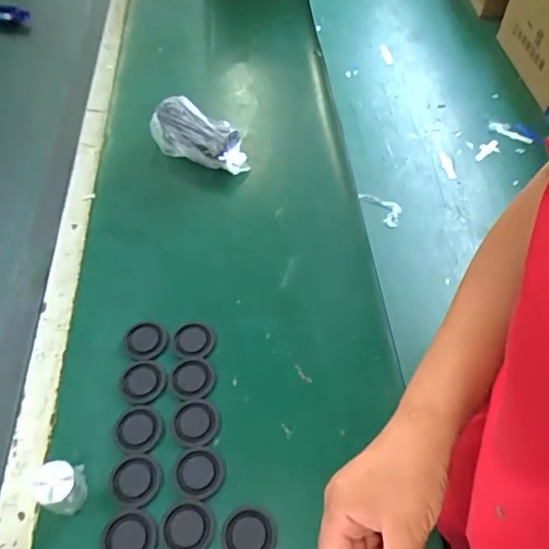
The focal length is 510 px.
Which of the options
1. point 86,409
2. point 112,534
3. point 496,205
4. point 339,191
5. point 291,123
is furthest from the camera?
point 496,205

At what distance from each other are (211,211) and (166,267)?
102mm

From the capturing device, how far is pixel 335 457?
1.558 ft

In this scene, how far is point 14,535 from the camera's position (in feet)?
1.451

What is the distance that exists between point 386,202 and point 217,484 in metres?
1.364

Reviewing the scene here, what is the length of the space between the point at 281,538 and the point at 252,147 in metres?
0.498

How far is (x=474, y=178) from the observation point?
1.756 m

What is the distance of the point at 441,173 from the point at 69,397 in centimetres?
154.9

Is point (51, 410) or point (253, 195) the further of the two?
point (253, 195)

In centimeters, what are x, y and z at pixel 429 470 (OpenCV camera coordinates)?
(10.0, 12.6, 32.7)

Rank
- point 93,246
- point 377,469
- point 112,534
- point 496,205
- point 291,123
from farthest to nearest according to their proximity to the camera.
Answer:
point 496,205 → point 291,123 → point 93,246 → point 112,534 → point 377,469

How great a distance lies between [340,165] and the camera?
0.724m

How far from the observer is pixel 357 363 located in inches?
20.93

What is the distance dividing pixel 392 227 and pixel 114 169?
43.19 inches

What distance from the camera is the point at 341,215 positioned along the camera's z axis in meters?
0.672

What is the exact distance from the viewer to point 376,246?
1585 millimetres

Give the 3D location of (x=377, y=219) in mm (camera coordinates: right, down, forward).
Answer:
(332, -176, 1650)

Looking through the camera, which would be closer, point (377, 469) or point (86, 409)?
point (377, 469)

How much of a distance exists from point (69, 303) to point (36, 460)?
0.564ft

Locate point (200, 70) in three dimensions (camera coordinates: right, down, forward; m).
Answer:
(-0.136, -0.376, 0.939)

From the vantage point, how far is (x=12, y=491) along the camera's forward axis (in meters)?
0.466

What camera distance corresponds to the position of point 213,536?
43.5cm

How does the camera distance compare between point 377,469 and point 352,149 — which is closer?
point 377,469
